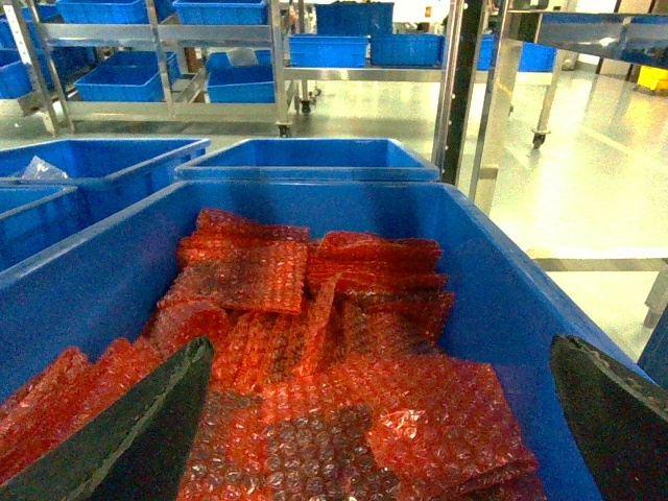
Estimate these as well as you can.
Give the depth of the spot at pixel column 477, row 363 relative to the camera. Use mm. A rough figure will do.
302 mm.
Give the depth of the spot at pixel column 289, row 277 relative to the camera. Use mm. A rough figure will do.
418 mm.
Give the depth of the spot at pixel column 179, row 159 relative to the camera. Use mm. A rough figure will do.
778 mm.
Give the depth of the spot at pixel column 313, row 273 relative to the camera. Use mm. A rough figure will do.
437 mm.
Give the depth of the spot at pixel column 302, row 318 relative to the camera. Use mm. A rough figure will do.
382 mm.
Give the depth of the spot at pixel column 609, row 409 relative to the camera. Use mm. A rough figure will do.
82 mm.
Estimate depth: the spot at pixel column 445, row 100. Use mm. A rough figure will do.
754 mm.
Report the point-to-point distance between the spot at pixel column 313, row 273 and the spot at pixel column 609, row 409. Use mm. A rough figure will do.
365 mm.
